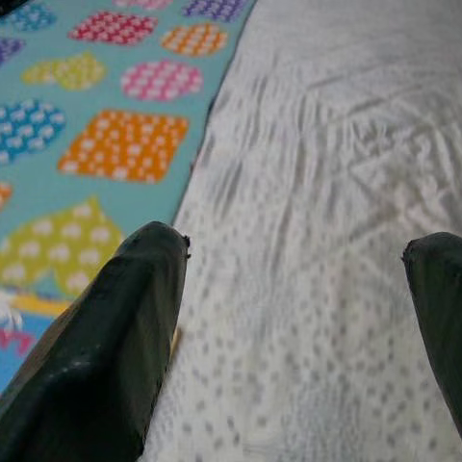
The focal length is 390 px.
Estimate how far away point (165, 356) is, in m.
0.09
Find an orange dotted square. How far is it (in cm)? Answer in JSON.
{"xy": [123, 144], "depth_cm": 49.7}
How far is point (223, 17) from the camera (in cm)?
79.2
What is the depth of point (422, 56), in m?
0.74
